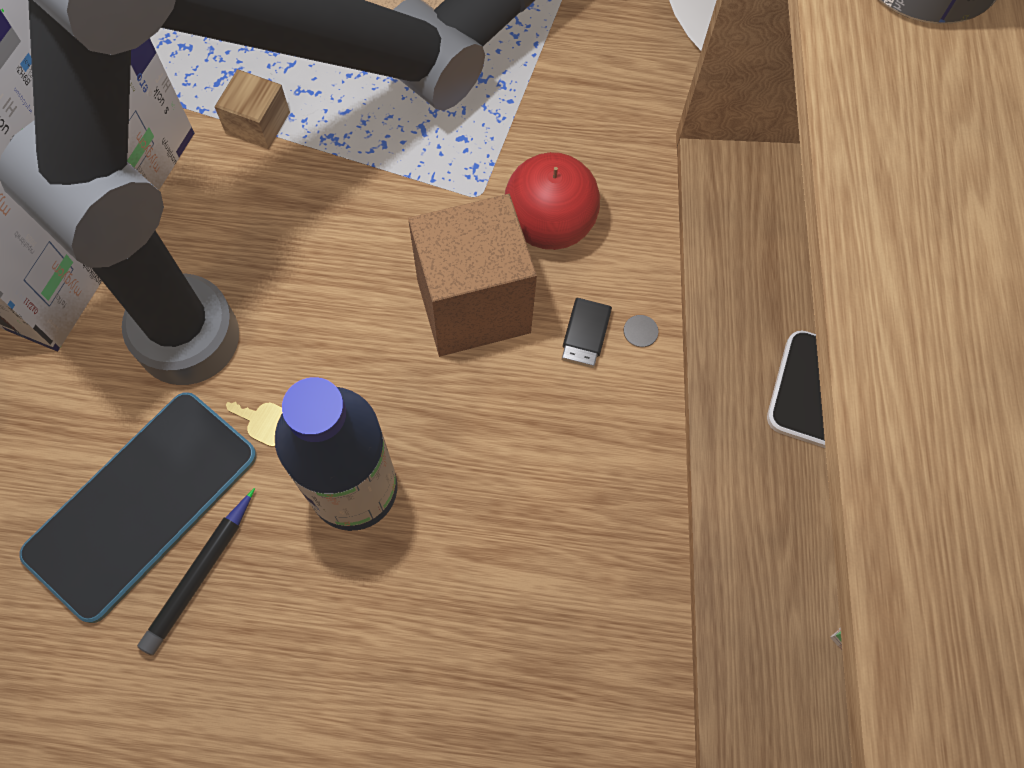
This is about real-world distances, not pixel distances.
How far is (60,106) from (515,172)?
1.016 feet

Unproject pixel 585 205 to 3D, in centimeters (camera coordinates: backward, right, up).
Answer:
(-65.3, 4.9, 11.9)

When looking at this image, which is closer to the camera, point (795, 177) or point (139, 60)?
point (139, 60)

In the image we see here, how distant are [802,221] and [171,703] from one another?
1.723 feet

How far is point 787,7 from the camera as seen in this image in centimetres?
59.2

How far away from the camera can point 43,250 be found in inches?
23.85

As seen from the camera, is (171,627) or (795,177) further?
(795,177)

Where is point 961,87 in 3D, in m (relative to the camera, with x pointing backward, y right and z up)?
(-0.417, 0.192, 0.126)

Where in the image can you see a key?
(259, 421)

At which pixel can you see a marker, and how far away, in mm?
[193,578], 599 mm

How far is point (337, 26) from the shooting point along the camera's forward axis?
54.2 cm

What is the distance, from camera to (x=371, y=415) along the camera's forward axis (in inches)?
20.84

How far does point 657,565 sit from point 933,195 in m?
0.304

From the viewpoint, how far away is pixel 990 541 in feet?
1.139

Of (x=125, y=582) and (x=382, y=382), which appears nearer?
(x=125, y=582)

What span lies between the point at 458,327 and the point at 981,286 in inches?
13.00

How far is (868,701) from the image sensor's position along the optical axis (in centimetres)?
32.7

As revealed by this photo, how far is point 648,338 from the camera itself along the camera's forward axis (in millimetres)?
674

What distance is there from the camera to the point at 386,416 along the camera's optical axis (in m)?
0.651
